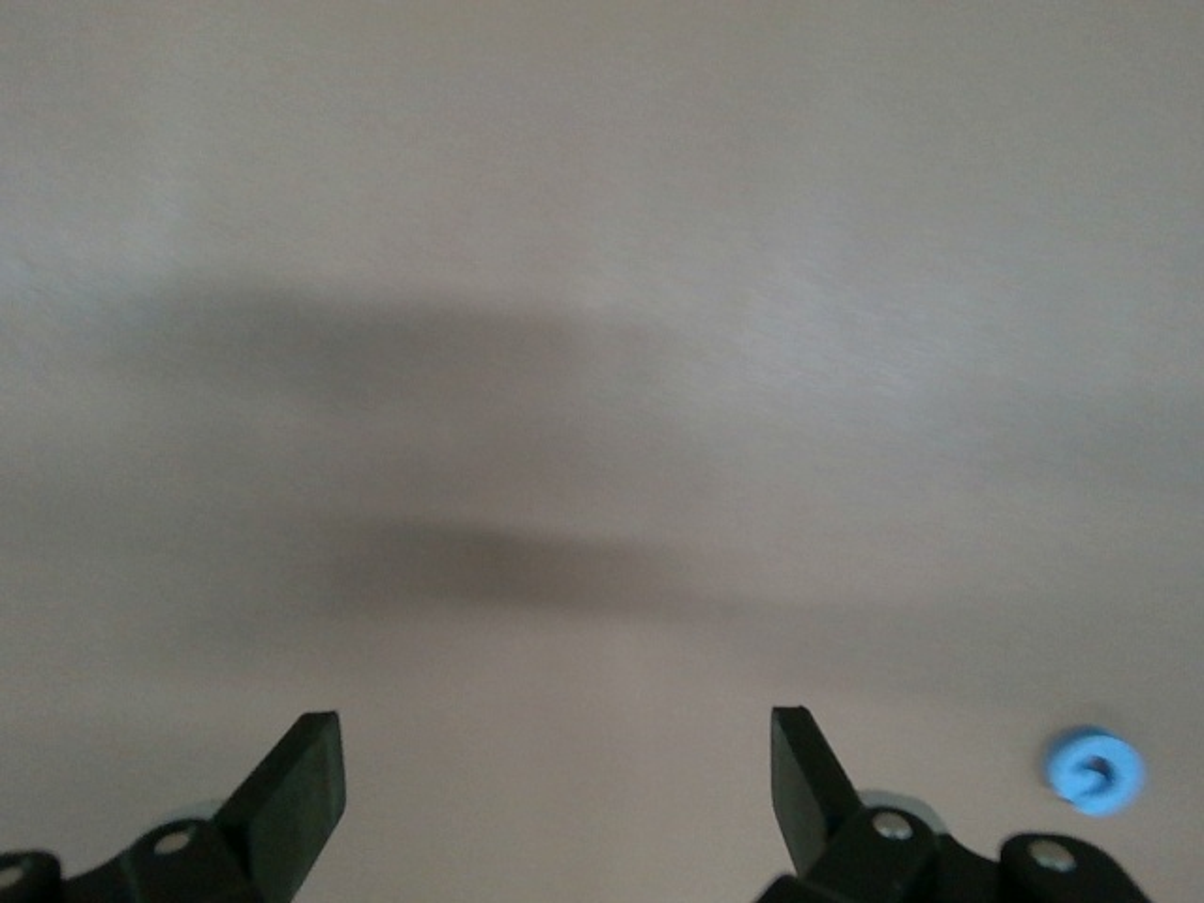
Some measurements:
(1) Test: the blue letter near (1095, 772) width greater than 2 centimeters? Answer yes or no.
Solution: Yes.
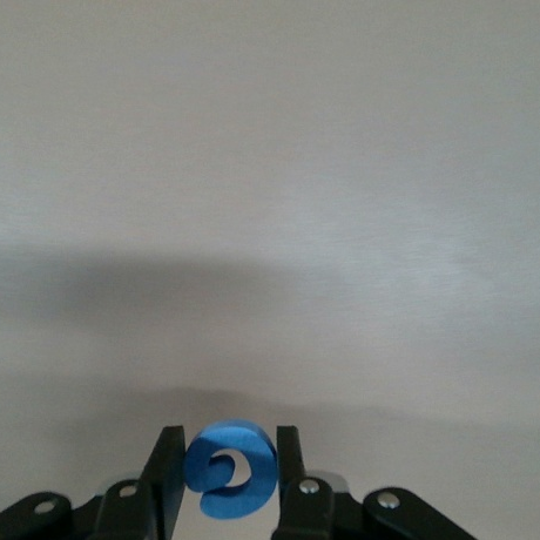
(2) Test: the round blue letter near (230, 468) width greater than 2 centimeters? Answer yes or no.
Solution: Yes.
